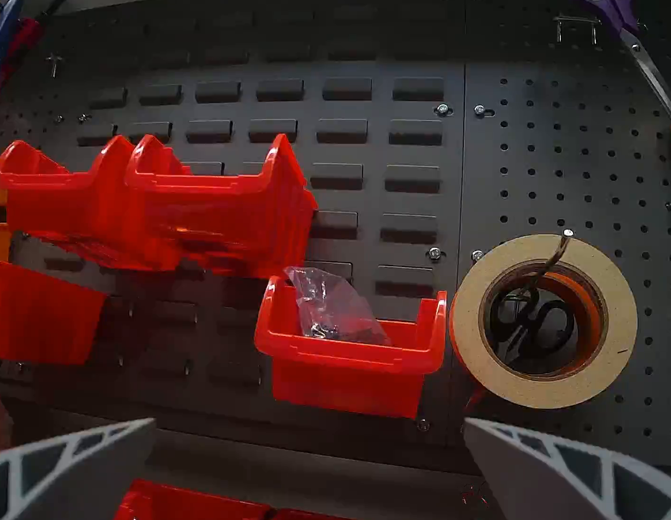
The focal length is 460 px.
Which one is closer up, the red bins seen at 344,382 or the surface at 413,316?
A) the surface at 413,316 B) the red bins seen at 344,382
B)
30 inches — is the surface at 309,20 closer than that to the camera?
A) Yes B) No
A)
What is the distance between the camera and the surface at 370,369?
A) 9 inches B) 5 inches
A)
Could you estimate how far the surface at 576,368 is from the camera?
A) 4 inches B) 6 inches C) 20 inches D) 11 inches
D)
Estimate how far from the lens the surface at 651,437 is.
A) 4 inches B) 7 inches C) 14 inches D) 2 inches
C)
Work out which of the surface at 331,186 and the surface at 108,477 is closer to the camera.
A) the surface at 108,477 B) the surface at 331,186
A)
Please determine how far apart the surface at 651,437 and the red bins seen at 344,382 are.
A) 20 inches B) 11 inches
B)
